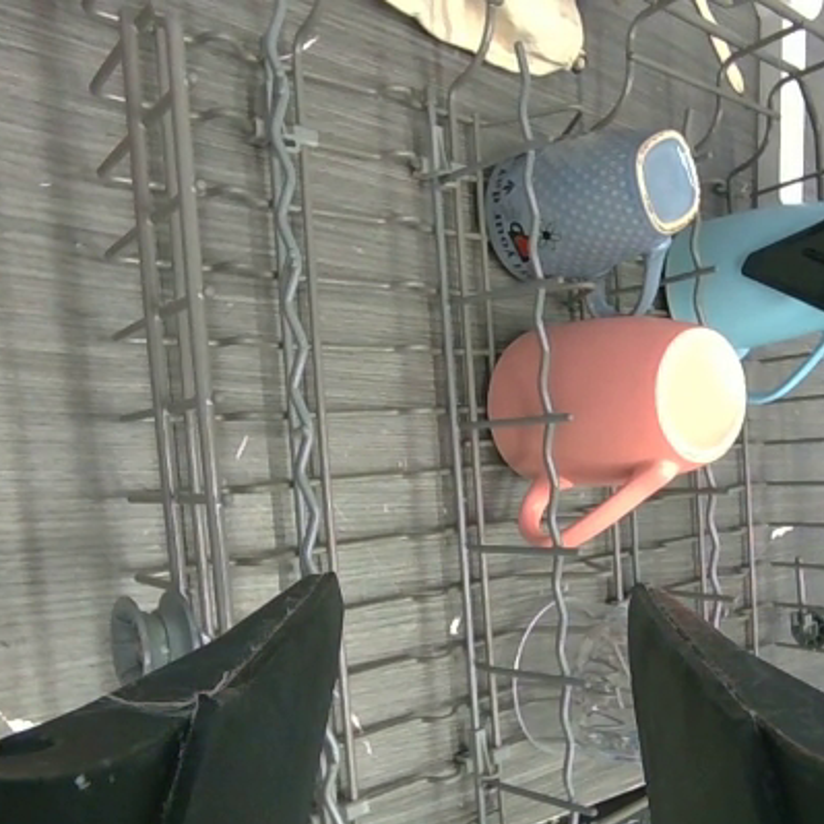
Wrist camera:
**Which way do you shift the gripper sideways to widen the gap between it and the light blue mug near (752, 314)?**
Left

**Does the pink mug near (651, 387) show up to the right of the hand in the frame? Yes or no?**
Yes

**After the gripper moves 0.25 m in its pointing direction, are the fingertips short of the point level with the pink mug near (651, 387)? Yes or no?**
No

